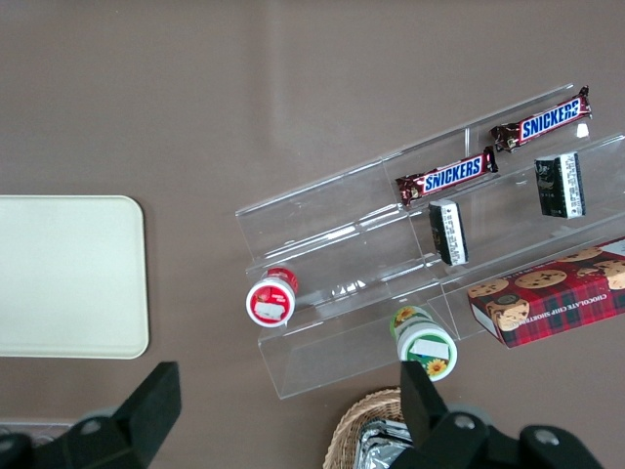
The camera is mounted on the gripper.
viewer distance to the point at (187,354) (millimeters)	614
the point at (329,157) distance to camera (millimeters)	567
depth to the point at (162,259) (millimeters)	596
dist the point at (270,61) to the point at (208,94) (millimeters)	101
